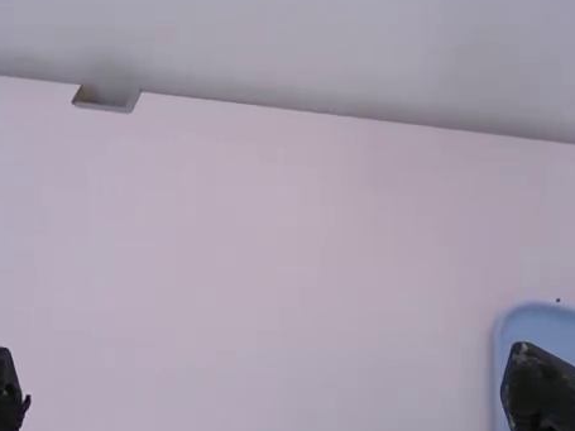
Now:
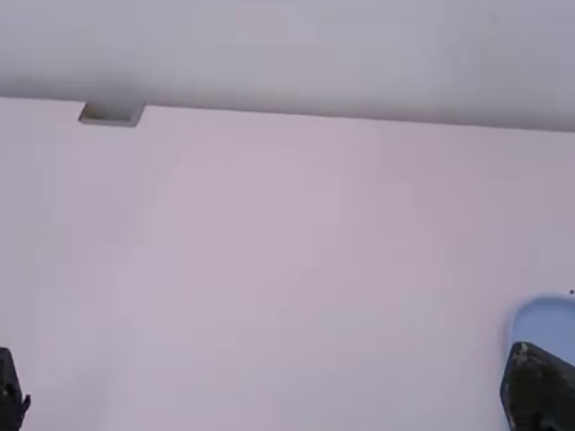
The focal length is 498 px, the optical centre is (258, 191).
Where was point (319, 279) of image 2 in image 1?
[311, 277]
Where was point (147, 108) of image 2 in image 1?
[143, 94]
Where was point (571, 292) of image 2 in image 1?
[558, 300]
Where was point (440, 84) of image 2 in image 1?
[439, 87]
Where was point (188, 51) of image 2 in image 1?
[189, 39]
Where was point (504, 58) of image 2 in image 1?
[504, 66]
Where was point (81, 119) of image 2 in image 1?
[75, 102]
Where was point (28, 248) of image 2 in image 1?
[16, 231]
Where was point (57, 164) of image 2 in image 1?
[49, 147]
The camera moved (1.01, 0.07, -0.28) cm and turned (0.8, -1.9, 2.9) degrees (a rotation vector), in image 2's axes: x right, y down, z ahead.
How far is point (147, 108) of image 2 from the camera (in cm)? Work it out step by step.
In image 1: (143, 94)
Lens distortion: small
Without the rotation = (143, 94) rotated by (-0.8, 1.9, -2.9) degrees = (156, 107)
Disparity in x = 156 - 147 = 9 px, too small to triangulate
Depth by eye ≈ 50.9 cm
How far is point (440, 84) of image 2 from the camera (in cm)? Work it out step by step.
In image 1: (439, 87)
Lens distortion: small
Without the rotation = (439, 87) rotated by (-0.8, 1.9, -2.9) degrees = (452, 83)
Disparity in x = 452 - 440 = 12 px
Pixels from centre = 452 - 258 = 194 px
Depth = (focal length · move right - pixels from centre · move ahead) / disparity = (498 · 1.01 - 194 · (-0.28)) / 12 = (502.98 - (-54.32)) / 12 = 557.3 / 12 = 46.4 cm
